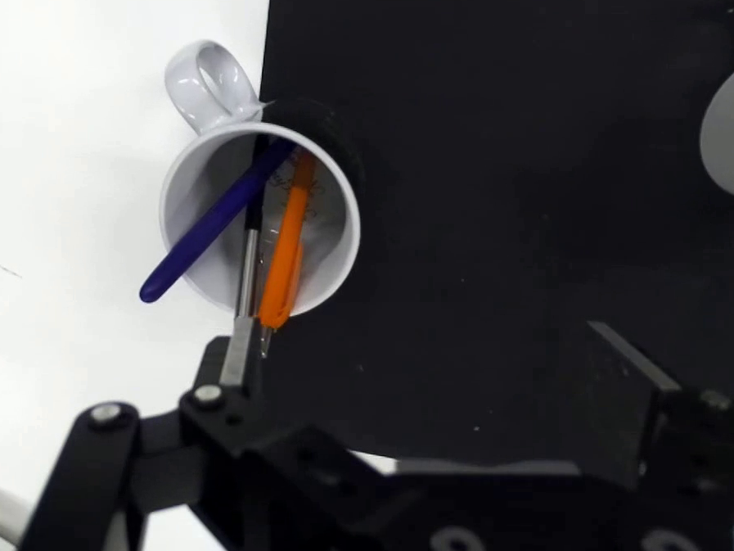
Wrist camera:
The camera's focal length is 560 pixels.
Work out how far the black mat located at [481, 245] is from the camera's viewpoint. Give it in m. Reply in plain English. The distance between the camera and the black mat located at [481, 245] comes out to 0.341 m.
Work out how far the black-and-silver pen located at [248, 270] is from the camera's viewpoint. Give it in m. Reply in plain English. The distance between the camera and the black-and-silver pen located at [248, 270] comes out to 0.253 m.
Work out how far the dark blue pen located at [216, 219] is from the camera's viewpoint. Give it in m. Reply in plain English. The distance between the camera and the dark blue pen located at [216, 219] comes out to 0.246 m.
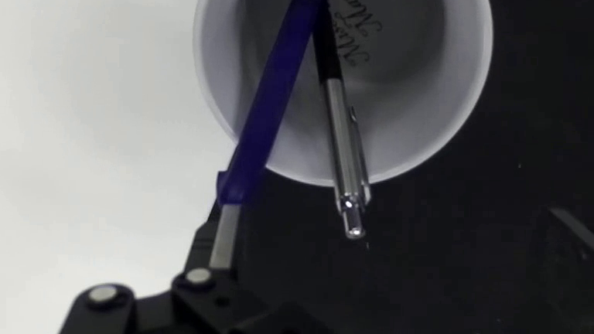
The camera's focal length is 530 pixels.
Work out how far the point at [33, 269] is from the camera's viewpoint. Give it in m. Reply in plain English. The distance between the camera and the point at [33, 269] comes out to 0.328 m.
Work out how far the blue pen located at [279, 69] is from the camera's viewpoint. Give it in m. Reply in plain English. The distance between the camera and the blue pen located at [279, 69] comes out to 0.177 m.
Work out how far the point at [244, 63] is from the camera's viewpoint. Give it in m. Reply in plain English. The distance between the camera and the point at [244, 63] comes out to 0.196 m.
